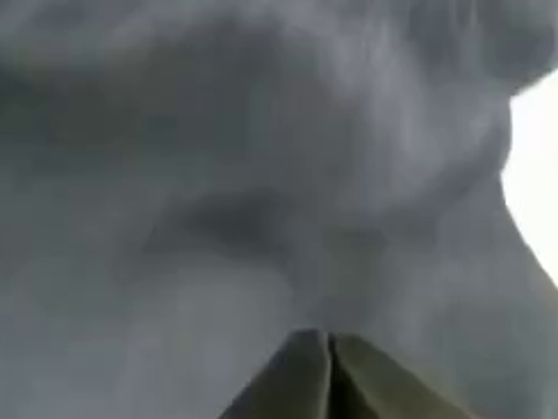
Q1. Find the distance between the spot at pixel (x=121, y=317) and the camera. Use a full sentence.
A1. The spot at pixel (x=121, y=317) lies at roughly 16cm from the camera.

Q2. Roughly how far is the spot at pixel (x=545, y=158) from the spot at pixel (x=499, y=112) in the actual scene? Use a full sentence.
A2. Between the spot at pixel (x=545, y=158) and the spot at pixel (x=499, y=112), the distance is 2cm.

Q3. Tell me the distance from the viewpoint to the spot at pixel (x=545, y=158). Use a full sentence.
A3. In this image, the depth of the spot at pixel (x=545, y=158) is roughly 20cm.

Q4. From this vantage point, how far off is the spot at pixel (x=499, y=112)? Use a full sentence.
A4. The camera is separated from the spot at pixel (x=499, y=112) by 19cm.

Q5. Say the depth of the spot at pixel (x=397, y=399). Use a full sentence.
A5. The distance between the lens and the spot at pixel (x=397, y=399) is 8cm.

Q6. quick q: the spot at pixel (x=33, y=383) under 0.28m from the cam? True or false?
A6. true

